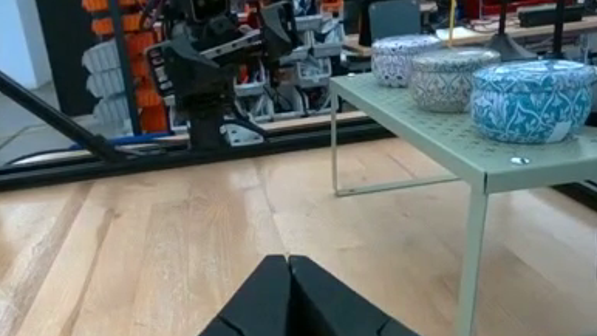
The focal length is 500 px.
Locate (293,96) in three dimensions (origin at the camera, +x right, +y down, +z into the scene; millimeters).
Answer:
(-34, -345, 2487)

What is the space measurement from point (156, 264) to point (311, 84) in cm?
203.4

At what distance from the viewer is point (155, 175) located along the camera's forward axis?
0.713m

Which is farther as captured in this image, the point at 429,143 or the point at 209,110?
the point at 209,110

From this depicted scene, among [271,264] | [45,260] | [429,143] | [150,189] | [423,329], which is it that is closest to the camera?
[271,264]

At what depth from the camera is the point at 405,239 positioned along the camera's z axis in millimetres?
492

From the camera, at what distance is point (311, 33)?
237.9 cm

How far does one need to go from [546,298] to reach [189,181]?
1.453 feet

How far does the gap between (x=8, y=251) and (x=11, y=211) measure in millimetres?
131

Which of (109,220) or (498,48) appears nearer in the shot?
(498,48)

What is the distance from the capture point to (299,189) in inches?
24.67

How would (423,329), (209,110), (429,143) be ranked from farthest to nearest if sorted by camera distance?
(209,110) > (423,329) > (429,143)

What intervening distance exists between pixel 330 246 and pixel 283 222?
7.5 centimetres

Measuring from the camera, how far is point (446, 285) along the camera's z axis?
0.417 metres

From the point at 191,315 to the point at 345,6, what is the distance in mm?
2389

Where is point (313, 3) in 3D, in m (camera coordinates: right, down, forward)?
(0.059, -0.744, 2.346)

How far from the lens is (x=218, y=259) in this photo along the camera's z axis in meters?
0.475

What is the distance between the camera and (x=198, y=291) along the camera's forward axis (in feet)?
1.392

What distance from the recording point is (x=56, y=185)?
700 mm

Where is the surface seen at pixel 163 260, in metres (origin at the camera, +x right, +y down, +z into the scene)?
(-0.133, 0.091, 0.477)

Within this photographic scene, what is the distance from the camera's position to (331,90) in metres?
0.558

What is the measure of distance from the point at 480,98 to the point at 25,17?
4.240 m

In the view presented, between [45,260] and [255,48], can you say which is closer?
[45,260]
